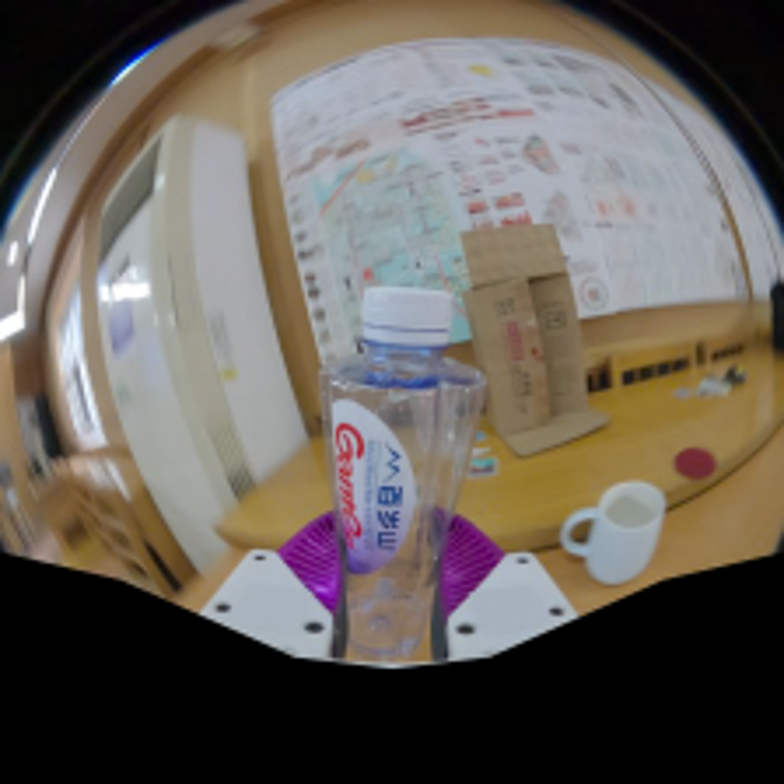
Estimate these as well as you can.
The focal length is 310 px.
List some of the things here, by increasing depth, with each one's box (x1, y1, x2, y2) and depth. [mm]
1. brown cardboard box: [462, 224, 609, 455], 515 mm
2. white air conditioner: [98, 116, 308, 570], 544 mm

